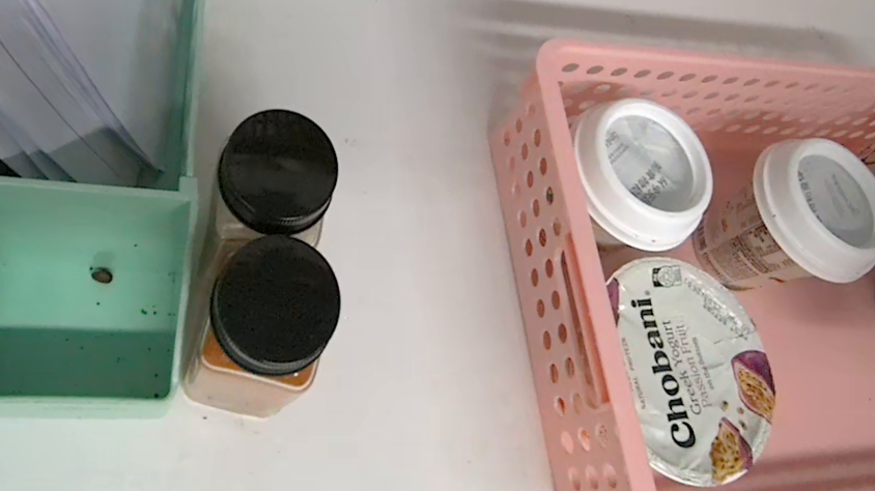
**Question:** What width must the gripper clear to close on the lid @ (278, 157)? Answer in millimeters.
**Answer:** Approximately 42 mm.

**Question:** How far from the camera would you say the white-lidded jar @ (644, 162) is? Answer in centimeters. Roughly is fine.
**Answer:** Roughly 34 cm from the viewpoint.

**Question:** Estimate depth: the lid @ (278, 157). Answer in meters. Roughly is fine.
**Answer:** Maybe 0.25 m.

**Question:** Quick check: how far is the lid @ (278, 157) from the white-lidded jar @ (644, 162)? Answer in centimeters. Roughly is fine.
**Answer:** It's about 19 cm.

